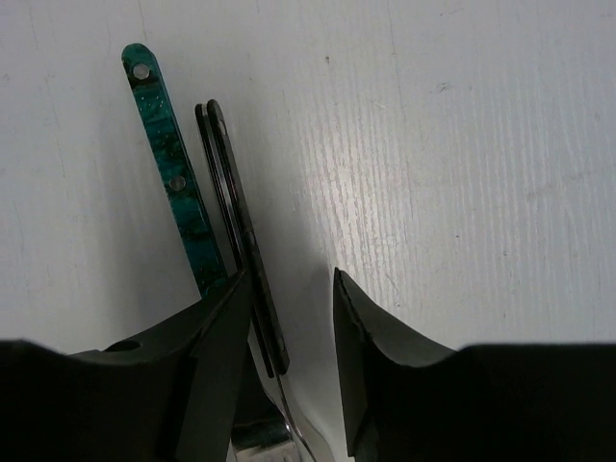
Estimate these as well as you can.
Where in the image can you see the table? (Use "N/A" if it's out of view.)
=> column 461, row 144
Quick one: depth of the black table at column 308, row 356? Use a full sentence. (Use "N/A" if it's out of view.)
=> N/A
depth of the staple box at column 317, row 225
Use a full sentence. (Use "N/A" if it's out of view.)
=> N/A
